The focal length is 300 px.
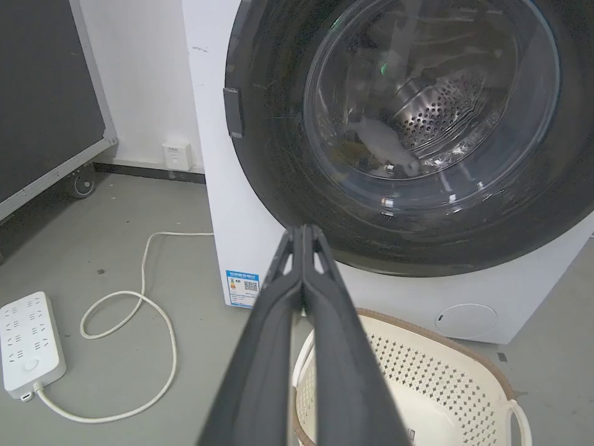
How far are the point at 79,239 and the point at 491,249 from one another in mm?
1068

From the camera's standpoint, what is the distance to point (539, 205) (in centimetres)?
37.2

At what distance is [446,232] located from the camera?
0.425 m

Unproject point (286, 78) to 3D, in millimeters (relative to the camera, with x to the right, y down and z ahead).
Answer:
(-13, -181, 375)

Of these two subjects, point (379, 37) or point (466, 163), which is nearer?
point (379, 37)

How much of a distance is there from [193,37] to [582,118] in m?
0.467

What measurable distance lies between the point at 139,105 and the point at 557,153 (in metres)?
1.166

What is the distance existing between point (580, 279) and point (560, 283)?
75 mm

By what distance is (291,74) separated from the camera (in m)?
0.373

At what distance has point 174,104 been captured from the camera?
1031 millimetres

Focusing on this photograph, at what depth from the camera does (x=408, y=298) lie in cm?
58.2

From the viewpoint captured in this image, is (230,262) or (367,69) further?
(230,262)

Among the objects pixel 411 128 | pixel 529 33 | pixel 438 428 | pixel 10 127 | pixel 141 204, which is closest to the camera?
pixel 529 33

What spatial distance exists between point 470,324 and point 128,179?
1.258 meters

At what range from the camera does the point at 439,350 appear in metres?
0.501

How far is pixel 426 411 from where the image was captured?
0.540m

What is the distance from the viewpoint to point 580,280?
2.619 ft

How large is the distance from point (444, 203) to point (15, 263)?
1090 millimetres

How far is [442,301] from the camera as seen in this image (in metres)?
0.570

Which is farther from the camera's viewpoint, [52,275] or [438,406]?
[52,275]

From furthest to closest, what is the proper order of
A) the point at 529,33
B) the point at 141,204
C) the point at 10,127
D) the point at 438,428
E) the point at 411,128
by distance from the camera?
1. the point at 141,204
2. the point at 10,127
3. the point at 438,428
4. the point at 411,128
5. the point at 529,33

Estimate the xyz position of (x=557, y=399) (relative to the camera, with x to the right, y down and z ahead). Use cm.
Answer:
(50.7, 34.5, 55.8)

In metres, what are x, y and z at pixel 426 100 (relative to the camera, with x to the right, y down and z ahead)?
(0.174, -0.165, 0.397)
